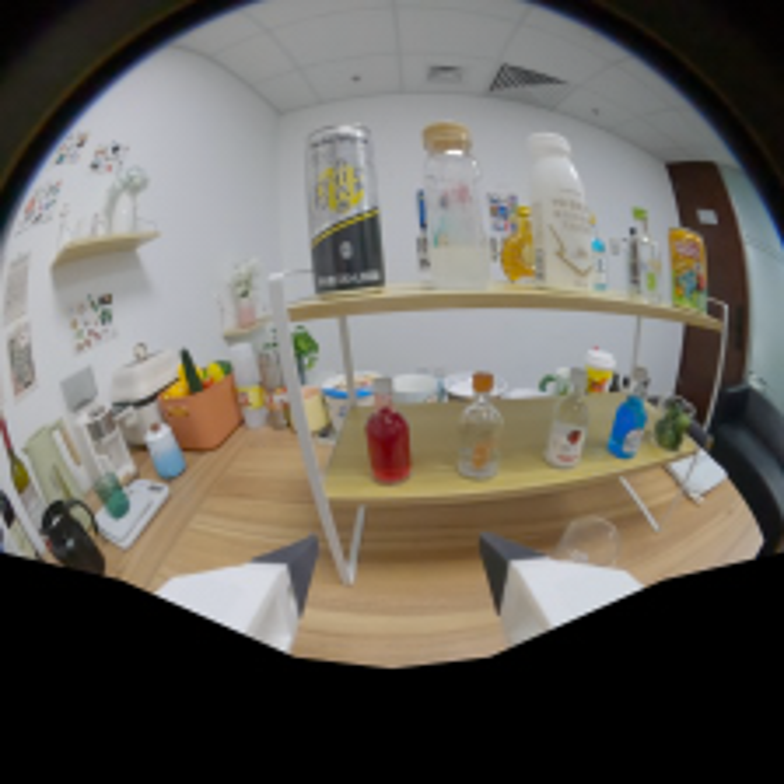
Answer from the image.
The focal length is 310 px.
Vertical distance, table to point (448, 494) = 15.7 centimeters.
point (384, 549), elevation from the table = 0.0 centimeters.
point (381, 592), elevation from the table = 0.0 centimeters.
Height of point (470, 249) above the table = 35.8 centimeters.
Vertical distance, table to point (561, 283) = 33.5 centimeters.
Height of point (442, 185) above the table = 40.8 centimeters.
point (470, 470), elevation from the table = 17.0 centimeters.
